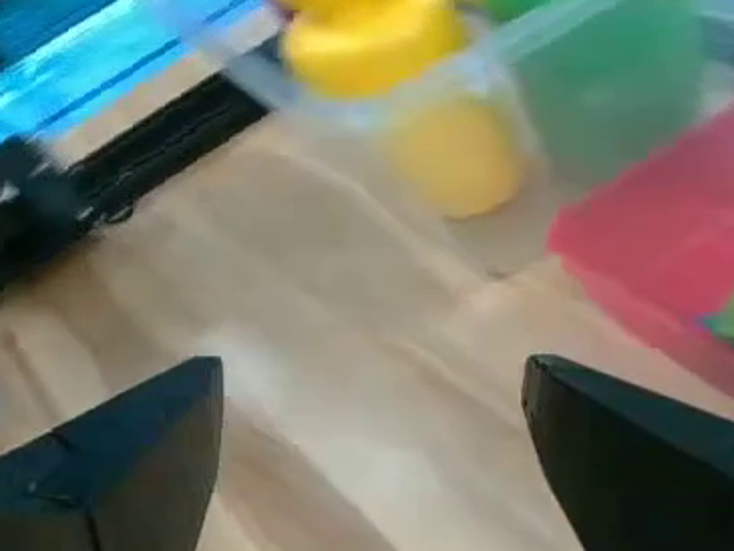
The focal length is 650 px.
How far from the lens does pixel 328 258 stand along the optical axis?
1.238 ft

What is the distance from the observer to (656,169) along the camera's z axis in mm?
283

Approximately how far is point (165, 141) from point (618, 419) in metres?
0.464

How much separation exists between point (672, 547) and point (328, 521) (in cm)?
22.5

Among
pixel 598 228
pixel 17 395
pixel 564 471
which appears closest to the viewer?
pixel 564 471

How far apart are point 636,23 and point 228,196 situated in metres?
0.274

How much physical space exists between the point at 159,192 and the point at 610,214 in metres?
0.325

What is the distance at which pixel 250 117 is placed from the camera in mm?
491

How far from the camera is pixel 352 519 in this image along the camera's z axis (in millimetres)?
279

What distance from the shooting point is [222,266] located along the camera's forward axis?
408 millimetres

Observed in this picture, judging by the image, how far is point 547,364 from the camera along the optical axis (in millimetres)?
104

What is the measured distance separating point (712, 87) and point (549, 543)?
0.680 ft

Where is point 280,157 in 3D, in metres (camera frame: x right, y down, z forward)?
(-0.059, -0.080, 0.454)

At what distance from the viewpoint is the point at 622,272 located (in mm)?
287

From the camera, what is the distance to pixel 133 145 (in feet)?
1.648

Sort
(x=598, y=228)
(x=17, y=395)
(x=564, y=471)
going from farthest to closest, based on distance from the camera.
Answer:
(x=17, y=395), (x=598, y=228), (x=564, y=471)

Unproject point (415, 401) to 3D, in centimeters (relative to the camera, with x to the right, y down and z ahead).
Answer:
(2.1, 5.6, 30.2)

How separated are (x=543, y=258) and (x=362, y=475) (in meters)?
0.130

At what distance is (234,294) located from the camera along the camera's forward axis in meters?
0.389

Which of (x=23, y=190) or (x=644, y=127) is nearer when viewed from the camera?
(x=644, y=127)

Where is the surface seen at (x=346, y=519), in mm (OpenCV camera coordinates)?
(-9, 102, 280)

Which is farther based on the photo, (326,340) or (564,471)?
(326,340)
